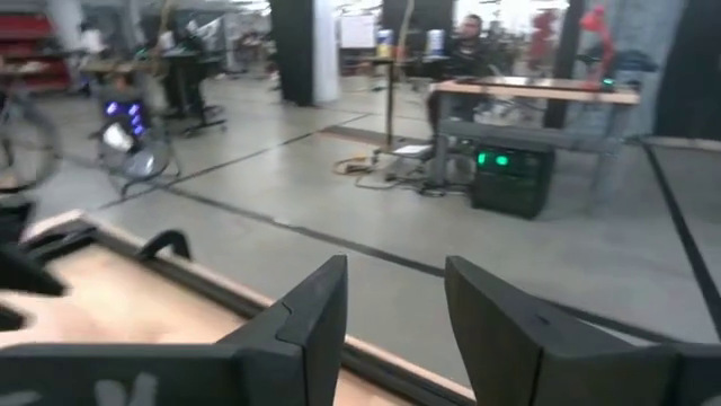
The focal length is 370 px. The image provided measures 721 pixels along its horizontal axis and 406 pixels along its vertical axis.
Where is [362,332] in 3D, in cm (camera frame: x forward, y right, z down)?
(158.7, 0.3, 55.2)

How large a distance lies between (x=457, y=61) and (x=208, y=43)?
11.848 ft

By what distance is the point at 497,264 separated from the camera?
2054mm

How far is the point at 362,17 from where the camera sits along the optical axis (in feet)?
17.17

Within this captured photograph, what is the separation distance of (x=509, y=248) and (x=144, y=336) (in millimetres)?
2119

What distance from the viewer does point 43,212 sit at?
265.1 centimetres

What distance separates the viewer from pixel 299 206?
2.74m

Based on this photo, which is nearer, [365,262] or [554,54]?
[365,262]

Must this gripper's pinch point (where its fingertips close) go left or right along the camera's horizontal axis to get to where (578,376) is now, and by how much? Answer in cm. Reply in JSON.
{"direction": "right", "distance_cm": 2.0}

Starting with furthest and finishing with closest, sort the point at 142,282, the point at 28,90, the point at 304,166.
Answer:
the point at 28,90, the point at 304,166, the point at 142,282

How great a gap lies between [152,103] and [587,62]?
4.59 meters

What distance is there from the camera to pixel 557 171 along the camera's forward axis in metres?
3.39

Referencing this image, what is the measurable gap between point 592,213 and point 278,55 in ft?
15.62

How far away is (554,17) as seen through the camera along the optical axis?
2871 mm

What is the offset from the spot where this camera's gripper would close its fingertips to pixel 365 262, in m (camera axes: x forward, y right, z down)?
(1.974, 0.013, 0.307)

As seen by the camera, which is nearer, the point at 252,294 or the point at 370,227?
the point at 252,294

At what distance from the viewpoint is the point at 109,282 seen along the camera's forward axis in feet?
1.70

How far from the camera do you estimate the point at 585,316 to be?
1.66 metres

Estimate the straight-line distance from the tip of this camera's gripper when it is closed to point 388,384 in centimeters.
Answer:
29.4

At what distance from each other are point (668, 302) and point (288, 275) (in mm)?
1873

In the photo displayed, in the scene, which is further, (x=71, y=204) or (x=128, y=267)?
(x=71, y=204)

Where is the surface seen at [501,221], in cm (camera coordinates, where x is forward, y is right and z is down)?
(252.4, 96.9, 11.6)

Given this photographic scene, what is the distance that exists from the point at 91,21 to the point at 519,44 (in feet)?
16.79

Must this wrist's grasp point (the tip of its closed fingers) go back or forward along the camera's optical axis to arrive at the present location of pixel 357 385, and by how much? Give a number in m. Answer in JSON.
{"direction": "forward", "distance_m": 0.258}

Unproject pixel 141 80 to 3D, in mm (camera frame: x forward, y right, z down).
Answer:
(4335, -2629, -1481)

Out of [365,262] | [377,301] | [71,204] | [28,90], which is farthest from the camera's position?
[28,90]

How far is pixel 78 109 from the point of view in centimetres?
516.7
